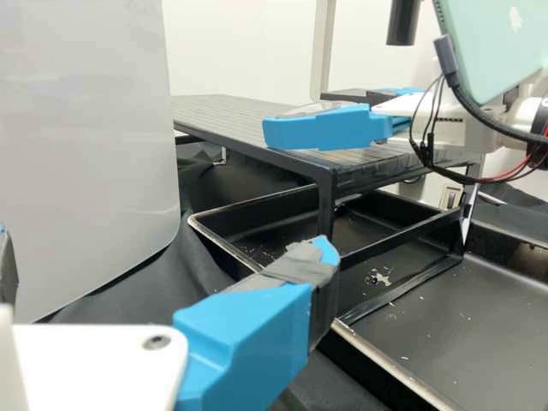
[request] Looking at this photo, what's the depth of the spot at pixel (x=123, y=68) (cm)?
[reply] Somewhere near 35.0 cm.
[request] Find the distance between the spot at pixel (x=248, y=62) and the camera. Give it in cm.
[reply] The camera is 109.1 cm from the spot at pixel (x=248, y=62).
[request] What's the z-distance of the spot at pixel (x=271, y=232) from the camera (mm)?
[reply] The depth is 520 mm.
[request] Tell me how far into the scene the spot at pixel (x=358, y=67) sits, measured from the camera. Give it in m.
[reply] 0.904 m or so.
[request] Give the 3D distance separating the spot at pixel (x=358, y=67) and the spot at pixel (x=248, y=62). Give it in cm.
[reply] I'd say 33.7 cm.
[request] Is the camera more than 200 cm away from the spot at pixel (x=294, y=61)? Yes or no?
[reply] No.
